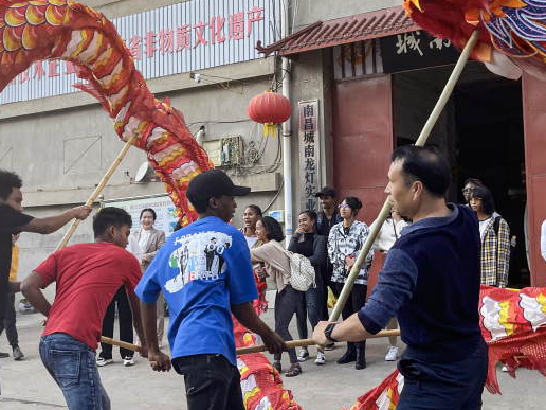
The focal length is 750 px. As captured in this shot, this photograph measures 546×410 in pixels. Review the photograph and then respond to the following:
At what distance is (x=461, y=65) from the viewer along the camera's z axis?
11.8 ft

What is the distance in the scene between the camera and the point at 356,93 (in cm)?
1031

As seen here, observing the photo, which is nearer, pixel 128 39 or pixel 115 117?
pixel 115 117

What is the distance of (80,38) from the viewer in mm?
4946

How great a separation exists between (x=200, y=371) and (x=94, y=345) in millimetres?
834

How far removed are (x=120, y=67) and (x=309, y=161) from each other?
5.21m

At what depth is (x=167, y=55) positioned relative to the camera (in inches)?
458

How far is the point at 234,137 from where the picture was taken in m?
10.9

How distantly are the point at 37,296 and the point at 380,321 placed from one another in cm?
188

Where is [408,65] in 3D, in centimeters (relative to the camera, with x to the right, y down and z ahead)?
(175, -180, 980)

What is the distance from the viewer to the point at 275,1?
10.5 m

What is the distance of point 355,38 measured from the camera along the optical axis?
9.12 meters

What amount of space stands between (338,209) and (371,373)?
203cm

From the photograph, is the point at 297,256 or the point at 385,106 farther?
the point at 385,106

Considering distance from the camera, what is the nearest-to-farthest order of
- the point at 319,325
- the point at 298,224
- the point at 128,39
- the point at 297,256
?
the point at 319,325
the point at 297,256
the point at 298,224
the point at 128,39

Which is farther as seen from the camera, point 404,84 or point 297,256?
point 404,84

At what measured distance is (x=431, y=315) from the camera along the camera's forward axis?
274cm

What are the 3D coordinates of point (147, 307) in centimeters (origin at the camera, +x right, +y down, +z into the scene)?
(-57, 47, 339)

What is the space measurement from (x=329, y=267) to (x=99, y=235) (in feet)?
14.1

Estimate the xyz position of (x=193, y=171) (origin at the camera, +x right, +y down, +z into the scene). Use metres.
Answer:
(-0.58, -0.24, 5.43)

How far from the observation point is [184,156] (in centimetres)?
541

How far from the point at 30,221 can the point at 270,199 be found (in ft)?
21.5

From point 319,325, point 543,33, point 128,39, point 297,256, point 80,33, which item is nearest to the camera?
point 319,325
